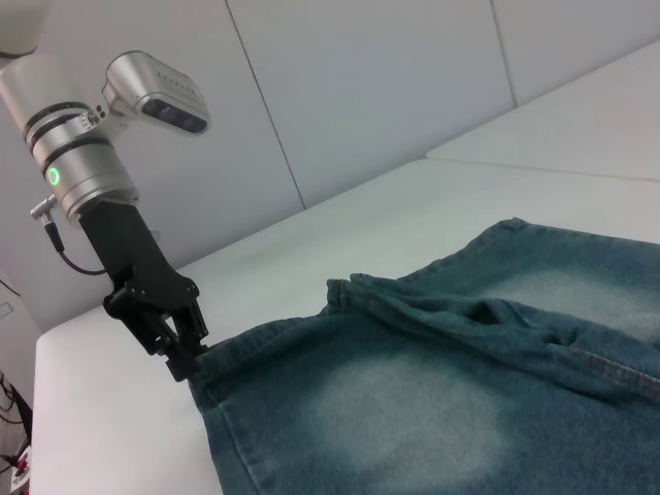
> What's the distance to the pale wall located at (362, 83) from the camera position (metres)? Roughly is fine.
About 0.92 metres
> Work out how far pixel (424, 146) is from the camera's viewpoint. I need it in metres. Roughly is fine.
About 0.98 metres
> Camera-wise, pixel (491, 417) or pixel (137, 43), which is closer?
Pixel (491, 417)
> Distance of pixel (342, 429) from the lens (metres)? Roughly is fine.
About 0.40 metres
> Could you estimate how far pixel (223, 419) is from the camera (metres)? Roughly is fine.
About 0.46 metres
> How far into the scene is pixel (343, 33), counting from the camera (metres)? Roughly is fine.
About 0.89 metres
